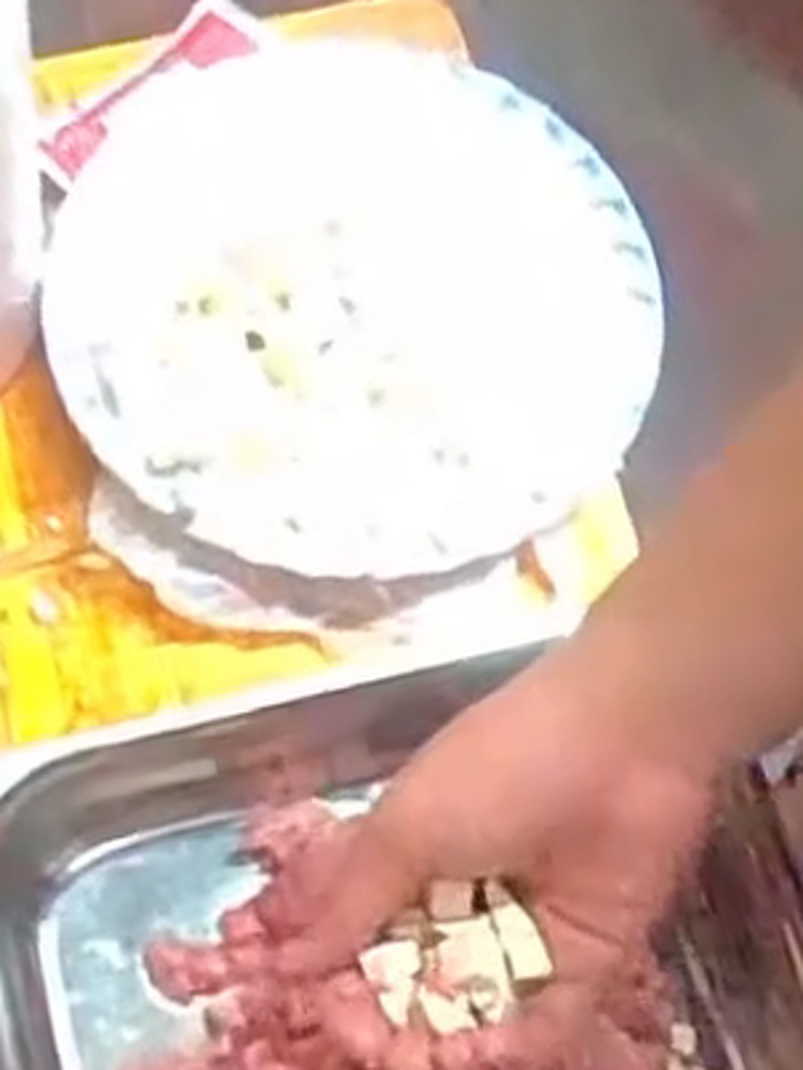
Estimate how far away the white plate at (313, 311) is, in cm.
62.4
